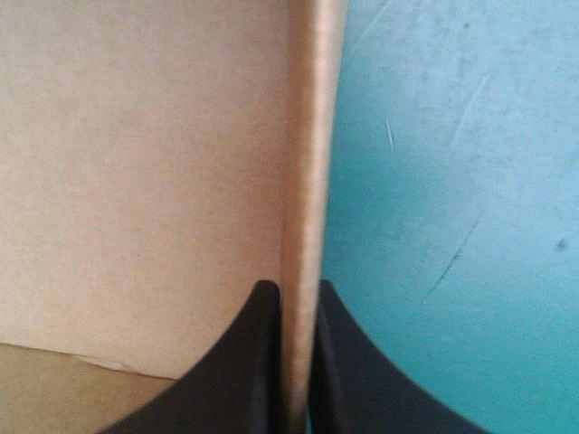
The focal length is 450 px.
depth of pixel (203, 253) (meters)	0.18
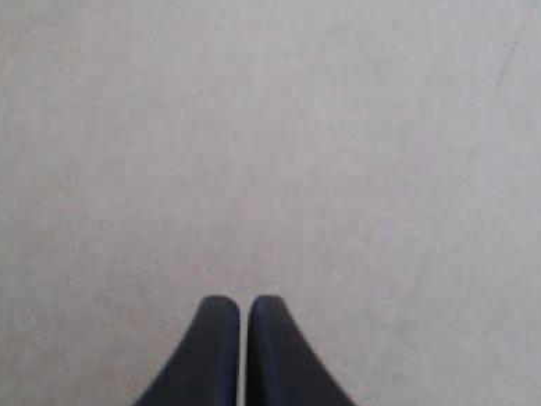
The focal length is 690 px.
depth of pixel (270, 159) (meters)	0.22
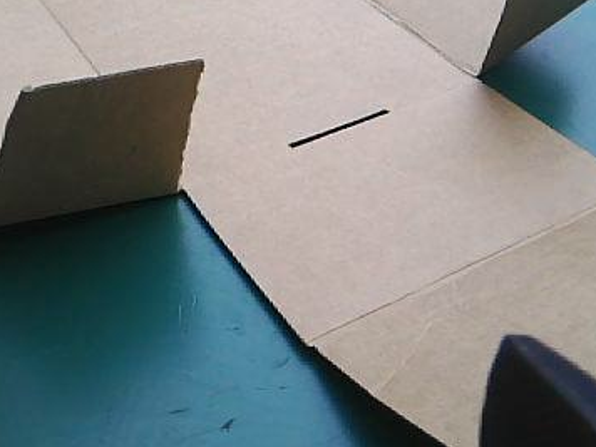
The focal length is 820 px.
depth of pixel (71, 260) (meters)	0.34
